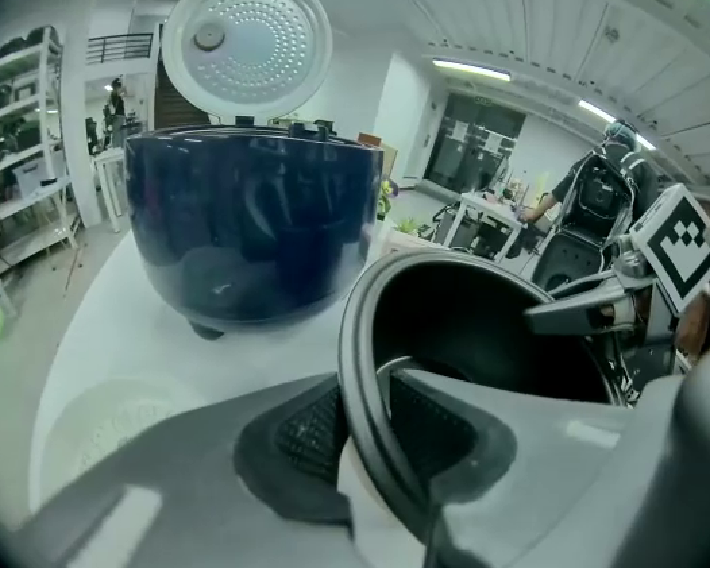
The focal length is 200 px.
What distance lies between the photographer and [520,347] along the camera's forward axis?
154 millimetres

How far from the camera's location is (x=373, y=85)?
2.281m

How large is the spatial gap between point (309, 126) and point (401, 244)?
0.256 metres

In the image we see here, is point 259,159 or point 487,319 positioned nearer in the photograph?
point 259,159

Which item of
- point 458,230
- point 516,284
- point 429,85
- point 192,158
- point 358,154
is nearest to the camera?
point 192,158

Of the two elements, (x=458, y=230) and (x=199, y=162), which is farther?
(x=458, y=230)

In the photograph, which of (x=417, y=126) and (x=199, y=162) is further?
(x=417, y=126)

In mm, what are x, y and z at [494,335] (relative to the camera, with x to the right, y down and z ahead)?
(131, 50, 167)

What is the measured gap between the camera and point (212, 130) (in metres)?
0.207

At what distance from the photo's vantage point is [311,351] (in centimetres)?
23.3

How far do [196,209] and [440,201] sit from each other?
517.5 cm

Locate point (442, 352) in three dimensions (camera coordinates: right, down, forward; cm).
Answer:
(8.0, 6.5, 17.5)

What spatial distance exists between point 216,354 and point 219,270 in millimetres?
126

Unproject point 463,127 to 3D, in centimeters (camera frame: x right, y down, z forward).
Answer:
(244.7, -355.3, 351.9)

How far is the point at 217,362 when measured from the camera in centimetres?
19.5

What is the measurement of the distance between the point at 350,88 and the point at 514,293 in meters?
3.938

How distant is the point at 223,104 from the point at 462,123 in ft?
17.669

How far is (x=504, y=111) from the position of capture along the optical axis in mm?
2811

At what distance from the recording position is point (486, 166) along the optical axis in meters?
3.658

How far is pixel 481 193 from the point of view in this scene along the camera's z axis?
1.736 m

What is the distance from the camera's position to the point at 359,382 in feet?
0.282

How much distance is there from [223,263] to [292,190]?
0.231ft

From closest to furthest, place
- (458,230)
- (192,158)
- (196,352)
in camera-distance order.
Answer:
1. (192,158)
2. (196,352)
3. (458,230)
